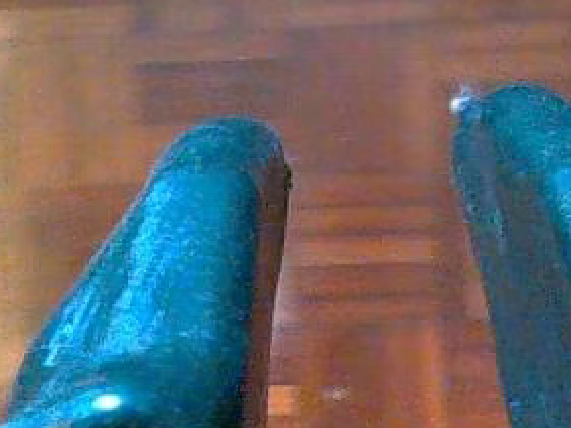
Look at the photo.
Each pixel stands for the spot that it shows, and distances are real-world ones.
What's the as-the-crow-flies distance from the spot at (468, 177) to the spot at (236, 335)? Around 4.5 cm
Please tell me the depth of the spot at (236, 335) as seen from the camera. Around 6.2 cm
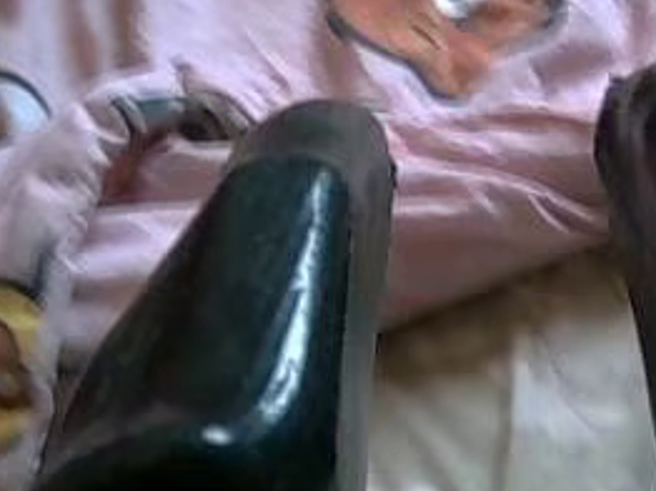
What's the as-the-crow-flies distance from the spot at (517, 442) to the spot at (567, 482)? Around 2.7 cm
Please tell me the depth of the spot at (517, 442) as seen from the camera. Around 40.9 cm
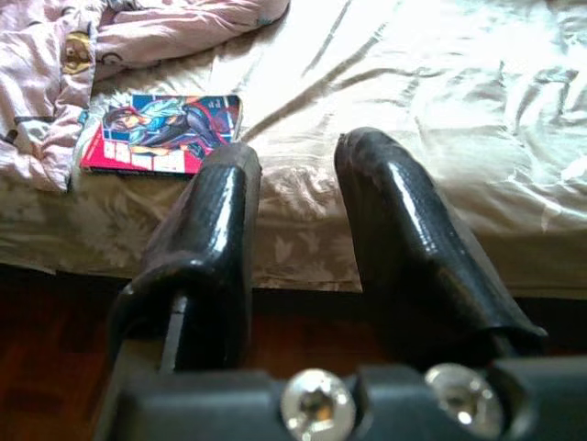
What's the as-the-crow-flies distance from the spot at (208, 35) to the spot at (549, 148)? Around 56.9 cm
Please tell me the depth of the spot at (574, 246) as seen from the camera. Around 47.9 cm
